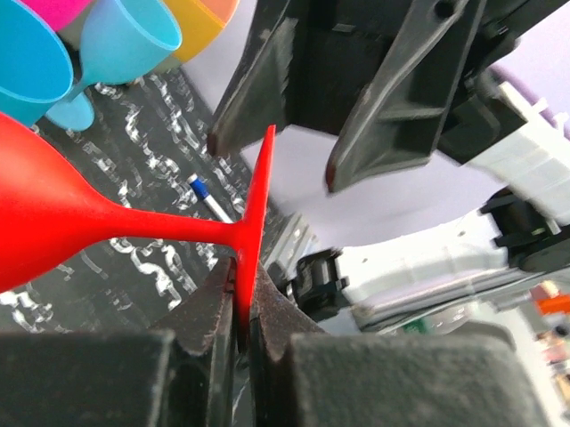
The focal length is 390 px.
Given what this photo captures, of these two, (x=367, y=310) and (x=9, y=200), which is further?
(x=367, y=310)

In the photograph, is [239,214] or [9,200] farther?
[239,214]

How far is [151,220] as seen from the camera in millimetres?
123

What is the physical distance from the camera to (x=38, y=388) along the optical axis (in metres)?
0.03

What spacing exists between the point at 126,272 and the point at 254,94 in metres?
0.33

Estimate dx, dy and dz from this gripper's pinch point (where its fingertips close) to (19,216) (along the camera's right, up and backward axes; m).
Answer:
(-0.060, 0.018, 0.044)

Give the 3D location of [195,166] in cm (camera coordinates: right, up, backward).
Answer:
(-14.8, 7.7, -62.2)

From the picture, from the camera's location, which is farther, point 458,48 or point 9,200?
point 458,48

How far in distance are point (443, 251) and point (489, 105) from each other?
245 mm

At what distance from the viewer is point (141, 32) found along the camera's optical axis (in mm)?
350

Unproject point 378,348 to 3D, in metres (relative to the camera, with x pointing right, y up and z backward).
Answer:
(0.008, -0.012, -0.034)

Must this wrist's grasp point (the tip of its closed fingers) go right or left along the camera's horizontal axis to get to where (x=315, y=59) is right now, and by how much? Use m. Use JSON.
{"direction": "right", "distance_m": 0.032}

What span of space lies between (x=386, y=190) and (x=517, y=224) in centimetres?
33.9

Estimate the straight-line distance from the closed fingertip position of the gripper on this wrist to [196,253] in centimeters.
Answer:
40.0

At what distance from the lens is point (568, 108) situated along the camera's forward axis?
65.4 centimetres

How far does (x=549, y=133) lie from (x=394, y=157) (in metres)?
0.25

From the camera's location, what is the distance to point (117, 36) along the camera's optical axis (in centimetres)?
35.4

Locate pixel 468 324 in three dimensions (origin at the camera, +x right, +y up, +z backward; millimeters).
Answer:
(409, -250, -903)

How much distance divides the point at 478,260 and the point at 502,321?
1.715 feet

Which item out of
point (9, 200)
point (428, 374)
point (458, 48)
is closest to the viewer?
point (428, 374)

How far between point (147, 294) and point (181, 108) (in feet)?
1.18

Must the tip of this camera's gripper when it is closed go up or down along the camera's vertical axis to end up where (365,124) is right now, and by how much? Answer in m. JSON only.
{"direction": "up", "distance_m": 0.050}

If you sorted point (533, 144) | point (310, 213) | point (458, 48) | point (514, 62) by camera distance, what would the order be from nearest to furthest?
point (458, 48) < point (533, 144) < point (514, 62) < point (310, 213)

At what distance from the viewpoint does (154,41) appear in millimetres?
362

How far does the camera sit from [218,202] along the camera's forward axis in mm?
631

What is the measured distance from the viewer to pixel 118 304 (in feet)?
1.29

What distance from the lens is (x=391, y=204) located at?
79.9 centimetres
